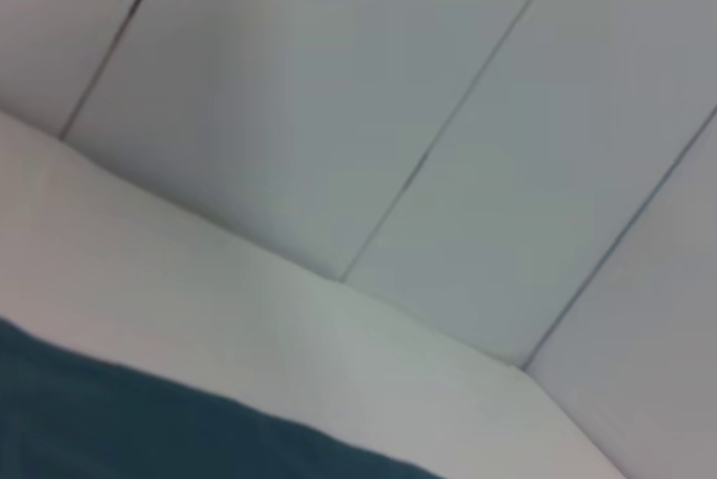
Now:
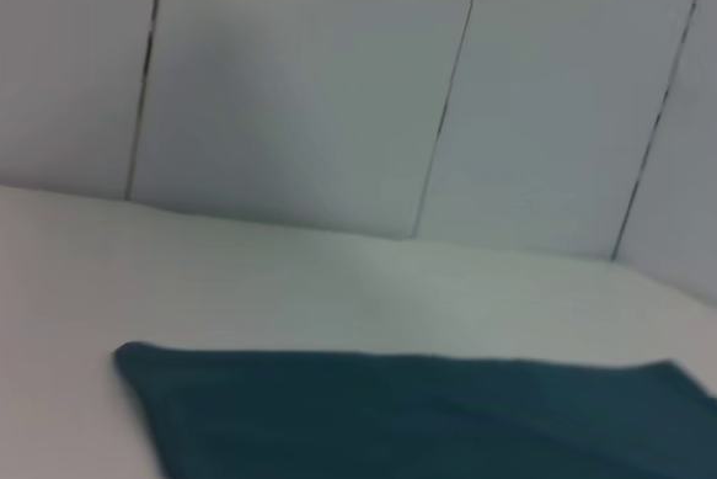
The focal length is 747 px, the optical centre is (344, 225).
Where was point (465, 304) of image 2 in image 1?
[370, 377]
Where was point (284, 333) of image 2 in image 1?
[172, 353]
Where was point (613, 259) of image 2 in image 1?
[523, 369]
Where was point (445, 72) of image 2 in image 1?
[435, 132]
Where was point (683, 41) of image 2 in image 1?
[664, 188]
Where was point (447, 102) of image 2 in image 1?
[424, 163]
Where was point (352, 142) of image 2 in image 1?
[318, 166]
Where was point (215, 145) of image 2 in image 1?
[177, 118]
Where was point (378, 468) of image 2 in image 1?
out of view
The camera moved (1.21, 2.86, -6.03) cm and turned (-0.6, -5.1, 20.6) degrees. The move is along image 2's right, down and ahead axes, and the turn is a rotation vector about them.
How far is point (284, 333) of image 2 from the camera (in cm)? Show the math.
Match in image 1: (172, 353)
Lens distortion: small
Without the rotation = (172, 353) rotated by (0.6, 5.1, -20.6) degrees = (293, 383)
Parallax in y = 383 - 333 = 50 px
Pixels from centre = 383 - 225 = 158 px
Depth = (focal length * move down - pixels from centre * move ahead) / parallax = (747 * 2.86 - 158 * (-6.03)) / 50 = (2136.42 - (-952.74)) / 50 = 3089.16 / 50 = 61.8 cm
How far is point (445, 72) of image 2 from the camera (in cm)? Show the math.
Match in image 1: (435, 132)
Lens distortion: small
Without the rotation = (435, 132) rotated by (0.6, 5.1, -20.6) degrees = (461, 85)
Parallax in x = 461 - 445 = 16 px
Pixels from centre = 461 - 344 = 117 px
Depth = (focal length * move right - pixels from centre * move ahead) / parallax = (747 * 1.21 - 117 * (-6.03)) / 16 = (903.87 - (-705.51)) / 16 = 1609.38 / 16 = 100.6 cm
